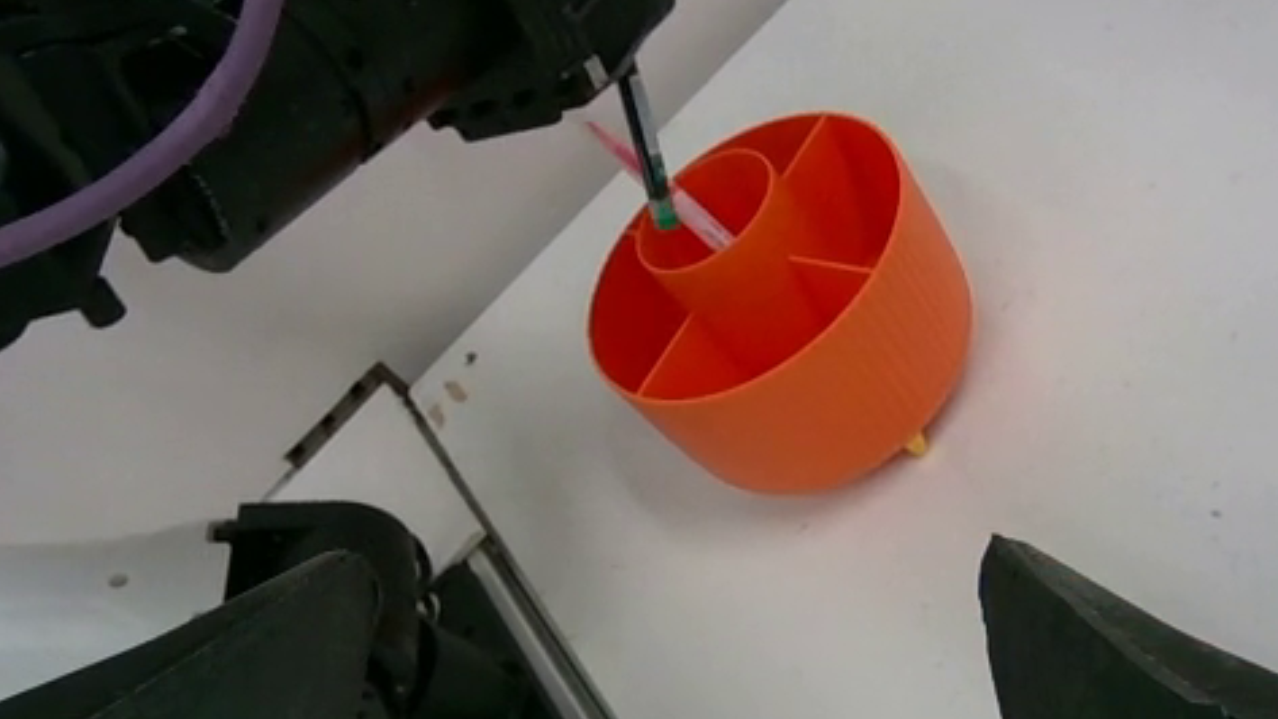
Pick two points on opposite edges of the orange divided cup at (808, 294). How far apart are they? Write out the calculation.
Physical span ≈ 13.1 cm
Opposite edges: (669, 434), (917, 186)
Span in the image = √((917 - 669)² + (434 - 186)²) = 351 px
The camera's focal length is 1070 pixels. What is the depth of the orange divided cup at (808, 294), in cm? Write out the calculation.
Depth = focal length · physical span / span in the image = 1070 · 13.1 / 351 = 39.9 cm
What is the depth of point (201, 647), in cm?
10.4
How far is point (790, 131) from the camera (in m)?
0.461
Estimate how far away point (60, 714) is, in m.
0.088
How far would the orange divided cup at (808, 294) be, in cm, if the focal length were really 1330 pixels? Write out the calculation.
Depth = focal length · physical span / span in the image = 1330 · 13.1 / 351 = 49.6 cm
